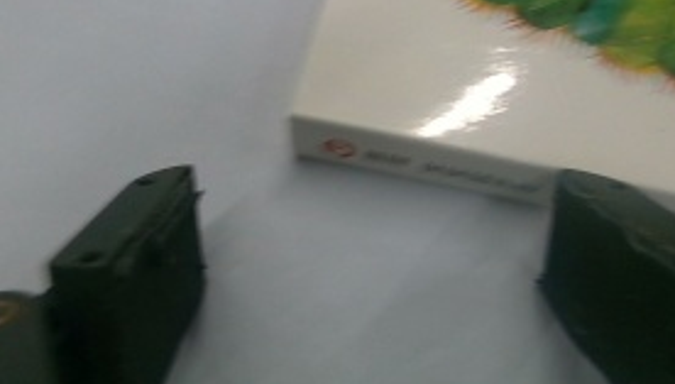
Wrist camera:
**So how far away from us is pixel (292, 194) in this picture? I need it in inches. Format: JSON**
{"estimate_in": 4.3}

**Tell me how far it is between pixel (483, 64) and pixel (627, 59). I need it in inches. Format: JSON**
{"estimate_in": 1.1}

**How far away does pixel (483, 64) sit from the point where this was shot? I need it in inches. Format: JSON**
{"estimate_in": 4.1}

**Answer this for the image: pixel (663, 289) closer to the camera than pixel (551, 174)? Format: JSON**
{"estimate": true}

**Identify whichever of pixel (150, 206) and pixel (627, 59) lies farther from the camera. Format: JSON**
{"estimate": "pixel (627, 59)"}

